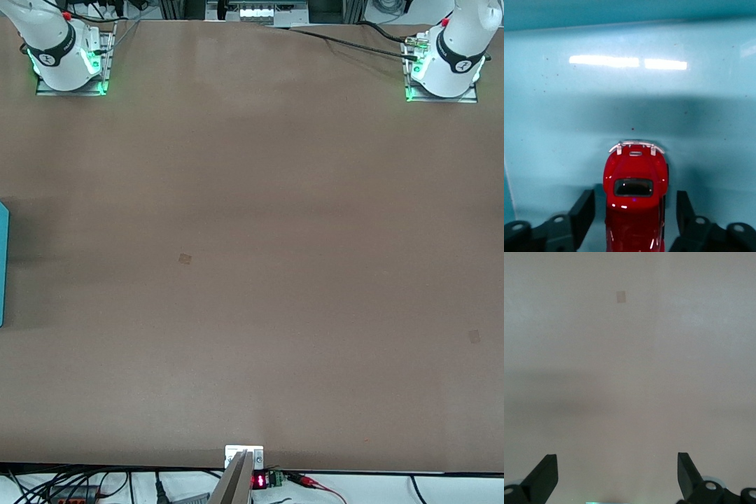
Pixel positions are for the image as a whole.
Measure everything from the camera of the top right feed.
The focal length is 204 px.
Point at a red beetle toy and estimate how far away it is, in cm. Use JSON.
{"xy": [635, 202], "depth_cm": 12.4}
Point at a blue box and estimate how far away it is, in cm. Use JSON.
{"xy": [717, 104], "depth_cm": 14.9}
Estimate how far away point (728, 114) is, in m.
0.151
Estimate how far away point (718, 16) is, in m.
0.132
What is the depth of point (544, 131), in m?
0.155
